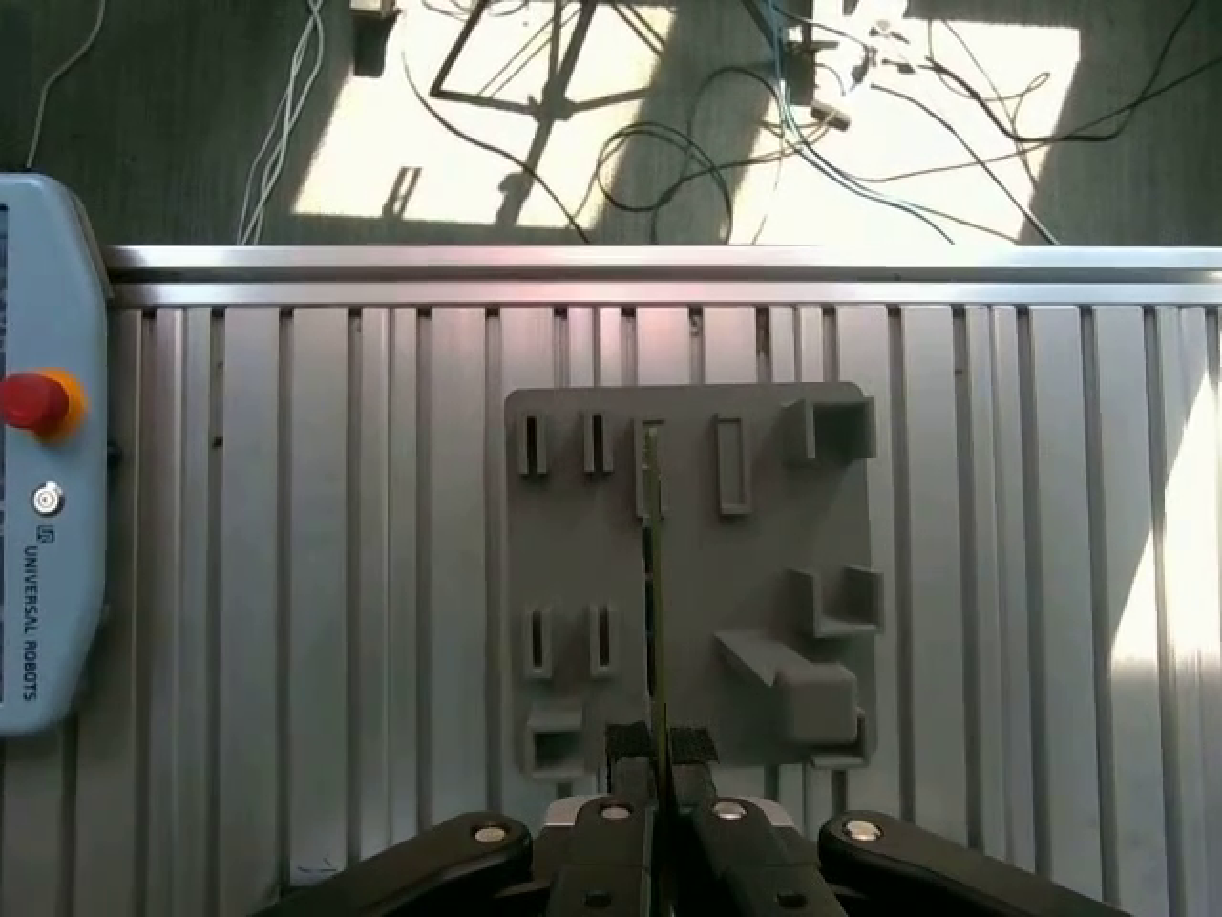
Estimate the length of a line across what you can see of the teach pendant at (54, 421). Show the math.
Physical size ~ 28.3 cm
Opposite edges: (54, 180), (54, 723)
Size in the image = 723 - 180 = 543 px
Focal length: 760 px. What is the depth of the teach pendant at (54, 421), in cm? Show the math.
Depth = focal length * physical size / size in the image = 760 * 28.3 / 543 = 39.6 cm
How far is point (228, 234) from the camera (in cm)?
127.5
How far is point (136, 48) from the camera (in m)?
1.293
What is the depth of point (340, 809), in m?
0.420
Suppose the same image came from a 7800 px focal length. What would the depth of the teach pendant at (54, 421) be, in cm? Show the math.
Depth = focal length * physical size / size in the image = 7800 * 28.3 / 543 = 406.5 cm
